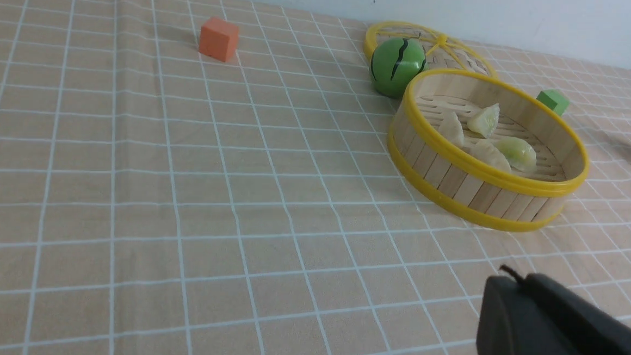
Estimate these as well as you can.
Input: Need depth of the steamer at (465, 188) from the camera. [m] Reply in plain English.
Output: The steamer at (465, 188) appears at a camera distance of 0.499 m.
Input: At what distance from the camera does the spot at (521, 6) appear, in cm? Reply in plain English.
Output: The z-distance from the camera to the spot at (521, 6) is 88.7 cm.
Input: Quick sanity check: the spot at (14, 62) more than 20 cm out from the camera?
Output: Yes
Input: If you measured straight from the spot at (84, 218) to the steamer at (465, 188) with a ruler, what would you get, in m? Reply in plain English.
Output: Measured in 3D, the distance from the spot at (84, 218) to the steamer at (465, 188) is 0.352 m.
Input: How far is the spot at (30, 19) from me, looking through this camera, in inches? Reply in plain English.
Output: The range from the camera to the spot at (30, 19) is 22.5 in.
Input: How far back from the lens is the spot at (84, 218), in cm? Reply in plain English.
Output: Looking through the camera, the spot at (84, 218) is about 38.5 cm away.
